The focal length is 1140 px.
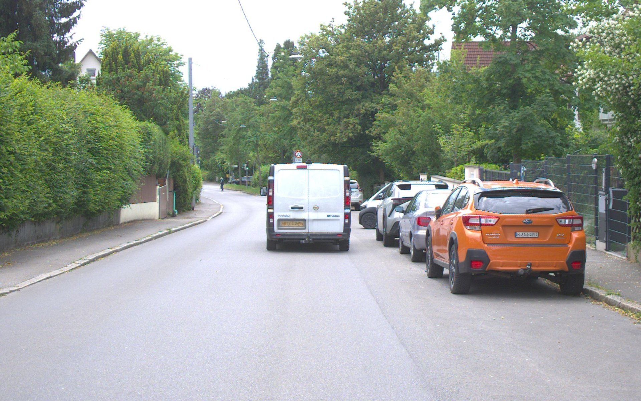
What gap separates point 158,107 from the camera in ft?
143

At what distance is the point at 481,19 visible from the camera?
4371cm

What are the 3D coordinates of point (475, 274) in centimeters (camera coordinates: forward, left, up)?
(1527, -209, -104)

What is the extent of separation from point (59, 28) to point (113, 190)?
716 centimetres

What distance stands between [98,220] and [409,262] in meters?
12.3

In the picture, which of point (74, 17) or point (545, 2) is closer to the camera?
point (74, 17)

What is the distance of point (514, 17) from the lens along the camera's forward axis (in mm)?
39800

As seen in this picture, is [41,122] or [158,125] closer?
[41,122]

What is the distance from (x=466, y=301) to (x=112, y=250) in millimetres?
11742

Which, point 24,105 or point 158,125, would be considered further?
point 158,125

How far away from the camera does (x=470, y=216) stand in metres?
15.8

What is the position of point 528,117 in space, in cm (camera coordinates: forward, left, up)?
(3901, -717, 267)

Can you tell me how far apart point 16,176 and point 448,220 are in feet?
26.9

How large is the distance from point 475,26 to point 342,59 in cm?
3157

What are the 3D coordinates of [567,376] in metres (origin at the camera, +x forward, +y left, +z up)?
(9.18, -2.00, -1.44)

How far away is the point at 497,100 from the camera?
4179 cm

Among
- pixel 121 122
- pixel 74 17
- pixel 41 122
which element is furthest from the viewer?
pixel 74 17

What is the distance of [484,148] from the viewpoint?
164ft

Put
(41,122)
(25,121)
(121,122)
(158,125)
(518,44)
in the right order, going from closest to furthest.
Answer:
(25,121), (41,122), (121,122), (158,125), (518,44)

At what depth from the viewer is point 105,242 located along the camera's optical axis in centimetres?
2731

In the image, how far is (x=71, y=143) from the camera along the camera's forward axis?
83.1 ft

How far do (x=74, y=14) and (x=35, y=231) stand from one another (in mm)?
12412

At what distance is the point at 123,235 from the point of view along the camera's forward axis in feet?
103
